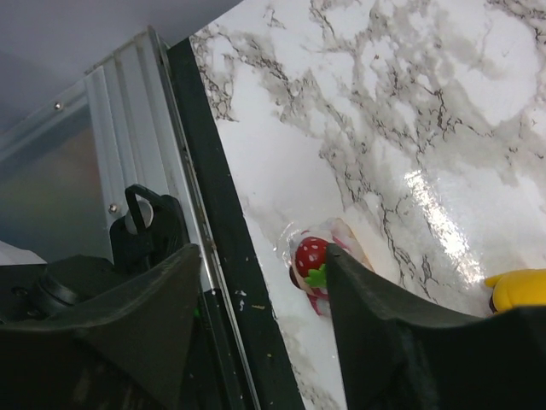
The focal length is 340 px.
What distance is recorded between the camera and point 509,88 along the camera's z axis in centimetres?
20.5

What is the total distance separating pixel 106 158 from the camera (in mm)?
326

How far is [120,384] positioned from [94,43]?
37.0 centimetres

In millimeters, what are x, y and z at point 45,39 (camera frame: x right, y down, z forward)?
(-220, -160, 316)

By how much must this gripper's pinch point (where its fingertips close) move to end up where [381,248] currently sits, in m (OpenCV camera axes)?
(0.073, 0.007, 0.062)

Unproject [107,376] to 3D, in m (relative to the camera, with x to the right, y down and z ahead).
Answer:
(-0.033, 0.034, 0.066)

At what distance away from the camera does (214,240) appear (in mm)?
272

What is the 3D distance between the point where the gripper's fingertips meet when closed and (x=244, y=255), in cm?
10.9

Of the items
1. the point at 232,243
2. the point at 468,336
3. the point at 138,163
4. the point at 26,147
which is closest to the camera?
the point at 468,336

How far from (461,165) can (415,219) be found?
0.043 metres

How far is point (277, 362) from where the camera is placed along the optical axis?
222mm

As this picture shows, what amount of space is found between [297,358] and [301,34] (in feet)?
0.812

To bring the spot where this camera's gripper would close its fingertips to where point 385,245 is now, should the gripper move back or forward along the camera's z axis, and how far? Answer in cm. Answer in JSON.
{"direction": "forward", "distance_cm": 6.2}

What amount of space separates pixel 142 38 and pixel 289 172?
0.236 meters

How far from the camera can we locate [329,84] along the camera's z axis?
10.00 inches

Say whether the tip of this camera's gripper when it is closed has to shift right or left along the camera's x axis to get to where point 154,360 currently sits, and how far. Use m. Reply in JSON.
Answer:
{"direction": "left", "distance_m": 0.027}

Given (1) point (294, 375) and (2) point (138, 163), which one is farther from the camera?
(2) point (138, 163)

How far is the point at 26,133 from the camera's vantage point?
385 mm

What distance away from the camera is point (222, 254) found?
0.266 m

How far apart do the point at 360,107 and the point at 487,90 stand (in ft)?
0.261

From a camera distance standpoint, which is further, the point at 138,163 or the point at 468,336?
the point at 138,163

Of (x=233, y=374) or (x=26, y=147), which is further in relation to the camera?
(x=26, y=147)

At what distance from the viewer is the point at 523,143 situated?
0.195 meters

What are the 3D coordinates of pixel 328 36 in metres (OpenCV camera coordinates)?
(0.043, -0.136, 0.265)

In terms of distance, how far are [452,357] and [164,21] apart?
15.19 inches

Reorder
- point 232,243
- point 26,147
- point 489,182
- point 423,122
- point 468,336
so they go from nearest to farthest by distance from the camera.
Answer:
1. point 468,336
2. point 489,182
3. point 423,122
4. point 232,243
5. point 26,147

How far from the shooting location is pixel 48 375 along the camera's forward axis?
0.053m
